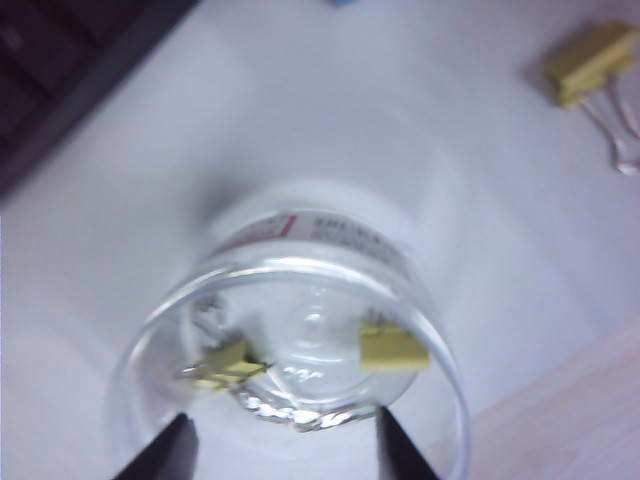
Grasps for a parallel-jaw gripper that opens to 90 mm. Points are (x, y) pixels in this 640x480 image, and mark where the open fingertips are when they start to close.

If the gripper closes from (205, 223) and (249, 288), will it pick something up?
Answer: Yes

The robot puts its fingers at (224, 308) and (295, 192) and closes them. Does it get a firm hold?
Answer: Yes

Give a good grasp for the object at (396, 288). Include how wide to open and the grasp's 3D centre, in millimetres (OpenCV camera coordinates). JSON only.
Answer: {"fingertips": [[315, 296], [381, 225]], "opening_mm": 36, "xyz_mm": [7, 7, 163]}

